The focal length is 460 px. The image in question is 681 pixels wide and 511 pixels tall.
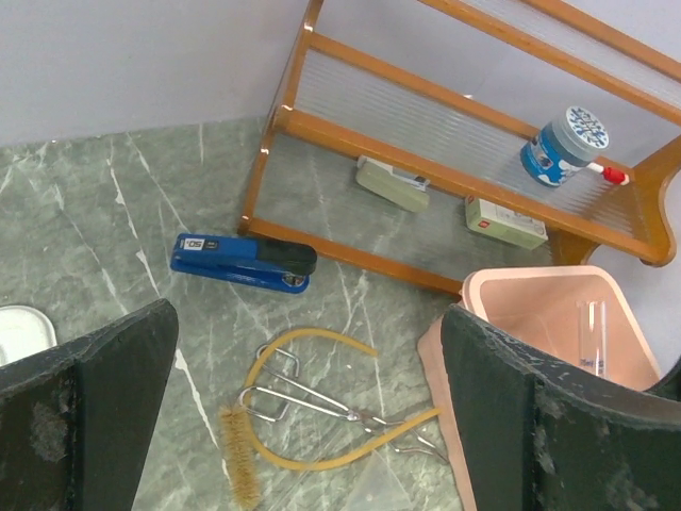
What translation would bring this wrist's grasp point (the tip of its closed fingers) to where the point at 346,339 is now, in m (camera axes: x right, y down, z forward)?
(0.017, 0.074, 0.362)

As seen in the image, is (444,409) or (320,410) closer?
(320,410)

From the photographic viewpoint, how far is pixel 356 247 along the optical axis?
1.926ft

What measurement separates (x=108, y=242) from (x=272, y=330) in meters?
0.195

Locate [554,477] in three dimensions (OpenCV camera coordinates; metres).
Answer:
(0.035, 0.037, 0.076)

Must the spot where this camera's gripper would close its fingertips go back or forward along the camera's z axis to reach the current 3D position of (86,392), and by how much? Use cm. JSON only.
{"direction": "back", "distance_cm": 5.7}

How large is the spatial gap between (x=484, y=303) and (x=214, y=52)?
1.329 feet

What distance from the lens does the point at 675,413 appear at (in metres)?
0.067

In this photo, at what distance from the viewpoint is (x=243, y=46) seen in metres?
0.517

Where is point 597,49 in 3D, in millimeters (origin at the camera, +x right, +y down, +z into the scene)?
(254, -204, 459)

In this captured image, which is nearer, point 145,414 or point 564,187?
point 145,414

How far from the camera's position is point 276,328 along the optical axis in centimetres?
49.6

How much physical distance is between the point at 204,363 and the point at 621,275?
2.139 feet

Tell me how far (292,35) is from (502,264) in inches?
16.61

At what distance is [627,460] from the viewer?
58mm

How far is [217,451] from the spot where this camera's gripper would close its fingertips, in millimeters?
330

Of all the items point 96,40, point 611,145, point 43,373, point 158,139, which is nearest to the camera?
point 43,373

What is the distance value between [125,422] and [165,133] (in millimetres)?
515

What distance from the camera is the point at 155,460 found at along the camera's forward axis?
39.4 cm

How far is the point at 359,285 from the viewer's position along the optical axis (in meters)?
0.563

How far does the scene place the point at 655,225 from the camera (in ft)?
1.881

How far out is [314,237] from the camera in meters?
0.542

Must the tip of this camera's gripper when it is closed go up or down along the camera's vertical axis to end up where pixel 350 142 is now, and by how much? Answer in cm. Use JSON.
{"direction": "up", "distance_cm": 12.9}

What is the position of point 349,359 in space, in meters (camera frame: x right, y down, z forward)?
(0.010, 0.116, 0.512)

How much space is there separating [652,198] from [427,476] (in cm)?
44.4

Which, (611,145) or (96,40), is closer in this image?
(96,40)

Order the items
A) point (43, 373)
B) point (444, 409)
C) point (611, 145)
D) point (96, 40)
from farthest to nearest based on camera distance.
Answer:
1. point (611, 145)
2. point (444, 409)
3. point (96, 40)
4. point (43, 373)
